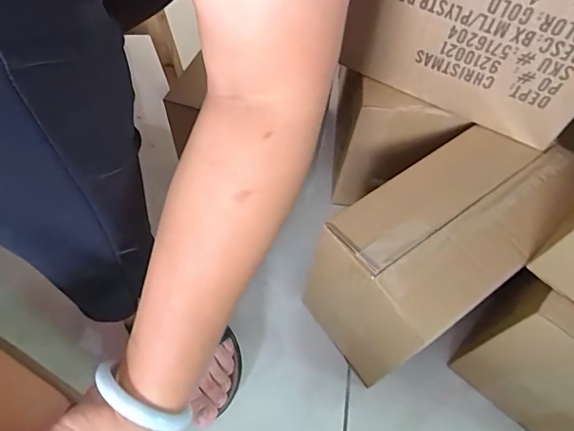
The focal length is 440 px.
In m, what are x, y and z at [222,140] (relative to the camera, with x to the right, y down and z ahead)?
(-0.036, -0.041, 0.242)

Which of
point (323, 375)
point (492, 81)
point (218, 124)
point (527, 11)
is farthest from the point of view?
point (323, 375)

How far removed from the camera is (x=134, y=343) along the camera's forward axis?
0.883 ft

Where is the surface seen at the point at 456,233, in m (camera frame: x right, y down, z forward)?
(0.143, 0.015, 0.387)

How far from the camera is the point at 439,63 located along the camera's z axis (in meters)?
0.401

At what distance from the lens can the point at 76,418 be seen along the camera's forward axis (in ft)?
0.809

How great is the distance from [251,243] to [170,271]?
0.051m

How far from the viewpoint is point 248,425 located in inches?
17.60

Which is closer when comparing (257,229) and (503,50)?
(257,229)

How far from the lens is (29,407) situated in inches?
11.24

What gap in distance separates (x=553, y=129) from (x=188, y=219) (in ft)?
1.075

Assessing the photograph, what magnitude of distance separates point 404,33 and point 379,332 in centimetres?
26.2

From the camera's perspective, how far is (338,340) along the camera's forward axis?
0.484 meters

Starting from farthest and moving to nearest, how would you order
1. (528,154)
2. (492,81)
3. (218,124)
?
(528,154) > (492,81) > (218,124)

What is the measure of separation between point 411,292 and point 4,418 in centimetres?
30.2

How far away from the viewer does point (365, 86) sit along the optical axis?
439mm

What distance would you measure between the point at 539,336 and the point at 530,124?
0.180 metres

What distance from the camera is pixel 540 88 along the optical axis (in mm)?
373

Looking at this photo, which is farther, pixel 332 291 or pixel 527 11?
pixel 332 291

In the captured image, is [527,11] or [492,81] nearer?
[527,11]

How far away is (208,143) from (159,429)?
16.9 centimetres

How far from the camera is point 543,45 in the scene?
347 mm

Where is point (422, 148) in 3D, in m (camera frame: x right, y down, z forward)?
(0.147, -0.073, 0.495)
